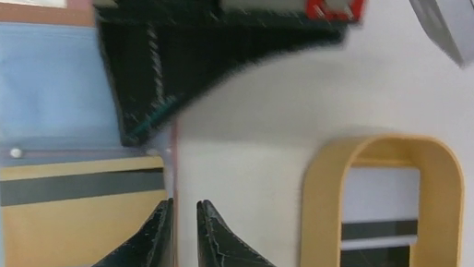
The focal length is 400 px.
1. To slip past the gold card @ (67, 230) without contact, should the gripper travel along the left or right part of the frame?
right
2. When laying out callouts, which side of the gold card @ (67, 230), right or left, is nearer the gripper?
right
